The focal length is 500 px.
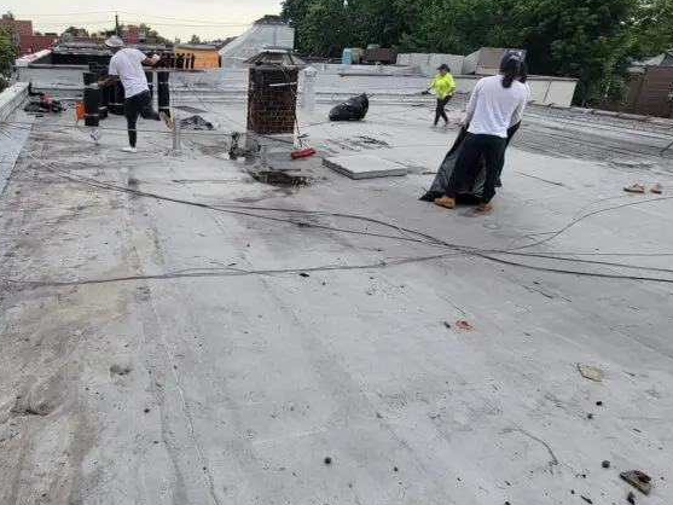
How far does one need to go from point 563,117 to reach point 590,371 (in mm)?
13168

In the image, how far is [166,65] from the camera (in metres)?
13.4

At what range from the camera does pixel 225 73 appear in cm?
1567

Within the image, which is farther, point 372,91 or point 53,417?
point 372,91

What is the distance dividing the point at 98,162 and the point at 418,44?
42850 millimetres

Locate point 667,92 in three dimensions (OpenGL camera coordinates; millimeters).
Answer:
(20759, 10476, -37825)

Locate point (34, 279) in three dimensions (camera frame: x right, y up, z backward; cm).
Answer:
(-210, -19, -317)

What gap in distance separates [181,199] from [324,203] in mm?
1581

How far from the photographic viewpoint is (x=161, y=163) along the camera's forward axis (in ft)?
21.7

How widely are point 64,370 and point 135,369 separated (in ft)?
1.19

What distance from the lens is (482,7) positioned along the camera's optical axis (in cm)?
3697

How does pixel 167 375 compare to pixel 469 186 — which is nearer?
pixel 167 375

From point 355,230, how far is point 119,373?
2961 mm

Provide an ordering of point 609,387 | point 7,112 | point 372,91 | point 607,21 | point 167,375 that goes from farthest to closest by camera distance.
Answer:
point 607,21
point 372,91
point 7,112
point 609,387
point 167,375

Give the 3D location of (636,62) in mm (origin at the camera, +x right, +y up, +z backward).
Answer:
(23019, 15254, -45836)

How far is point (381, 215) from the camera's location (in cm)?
550

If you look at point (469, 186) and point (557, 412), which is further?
point (469, 186)

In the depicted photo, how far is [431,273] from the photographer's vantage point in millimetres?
4230

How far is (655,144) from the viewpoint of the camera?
1188 cm

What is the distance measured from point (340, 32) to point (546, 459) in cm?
5485

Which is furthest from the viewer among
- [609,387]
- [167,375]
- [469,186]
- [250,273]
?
[469,186]

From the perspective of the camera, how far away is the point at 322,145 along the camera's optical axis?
9055mm

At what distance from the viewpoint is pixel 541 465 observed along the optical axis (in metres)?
2.40
